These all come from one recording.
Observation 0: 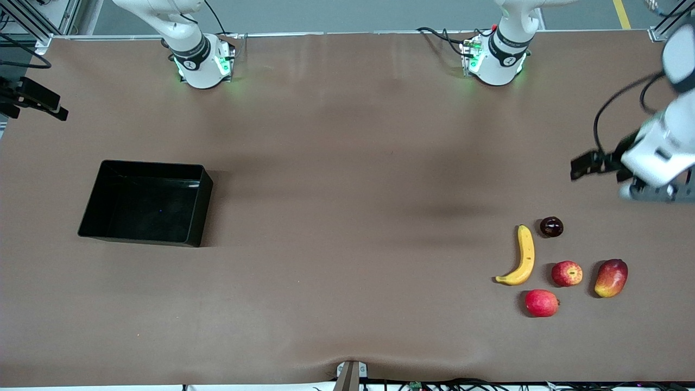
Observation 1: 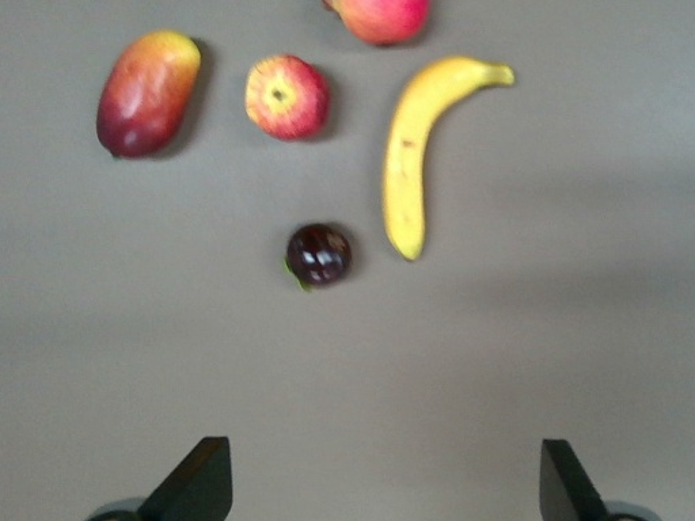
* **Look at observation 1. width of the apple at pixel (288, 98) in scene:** 6.8 centimetres
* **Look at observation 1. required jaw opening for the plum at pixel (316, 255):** 5.8 centimetres
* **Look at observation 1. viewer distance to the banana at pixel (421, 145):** 46.0 centimetres
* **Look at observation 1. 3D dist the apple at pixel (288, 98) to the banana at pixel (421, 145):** 11.8 centimetres
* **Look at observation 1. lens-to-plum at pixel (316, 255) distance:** 46.6 centimetres
